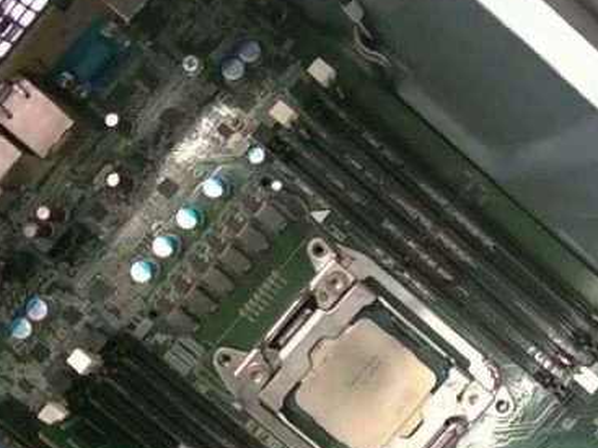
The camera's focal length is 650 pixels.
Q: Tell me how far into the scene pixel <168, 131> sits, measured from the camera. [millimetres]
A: approximately 258 mm
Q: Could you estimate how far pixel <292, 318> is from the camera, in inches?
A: approximately 9.9 in
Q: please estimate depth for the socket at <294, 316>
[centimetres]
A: approximately 25.2 cm
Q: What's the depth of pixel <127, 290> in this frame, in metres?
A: approximately 0.259 m
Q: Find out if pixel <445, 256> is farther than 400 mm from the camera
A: no
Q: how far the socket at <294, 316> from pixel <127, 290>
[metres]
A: approximately 0.066 m
